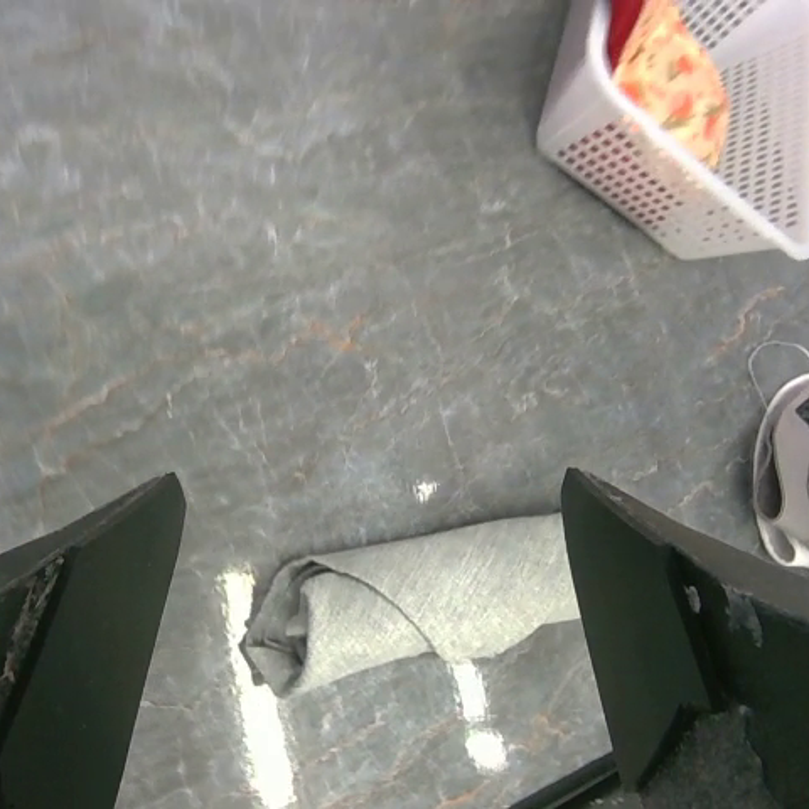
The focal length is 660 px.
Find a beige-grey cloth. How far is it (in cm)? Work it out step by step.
Location: (460, 594)
Endpoints: (394, 543), (416, 654)
Size in the image = √((416 − 394)² + (654 − 543)²) = 113 px
Actual size ≈ 6.1 cm
Depth = focal length × actual size ÷ size in the image = 660 × 6.1 ÷ 113 = 35.6 cm
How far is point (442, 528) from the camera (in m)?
0.421
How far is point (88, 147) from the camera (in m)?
0.364
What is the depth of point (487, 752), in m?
0.402
